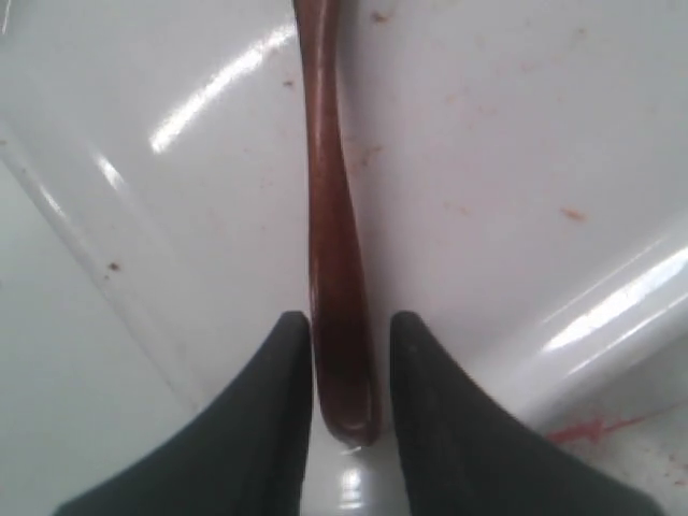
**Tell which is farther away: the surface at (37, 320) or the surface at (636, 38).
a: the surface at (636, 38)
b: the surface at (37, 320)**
b

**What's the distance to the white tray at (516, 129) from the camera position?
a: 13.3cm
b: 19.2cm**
a

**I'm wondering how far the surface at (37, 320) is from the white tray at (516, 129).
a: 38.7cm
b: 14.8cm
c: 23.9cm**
b

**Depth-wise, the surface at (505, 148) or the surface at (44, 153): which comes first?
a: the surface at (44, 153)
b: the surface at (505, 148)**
b

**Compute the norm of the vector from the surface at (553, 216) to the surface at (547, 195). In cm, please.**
0.5cm

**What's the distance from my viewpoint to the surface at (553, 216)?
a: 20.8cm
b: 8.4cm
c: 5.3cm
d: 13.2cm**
d

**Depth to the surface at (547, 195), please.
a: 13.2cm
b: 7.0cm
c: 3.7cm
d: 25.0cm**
a

